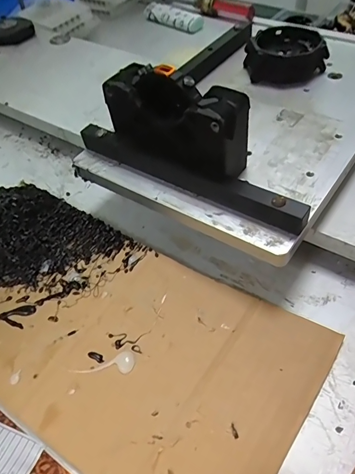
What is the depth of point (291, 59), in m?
0.253
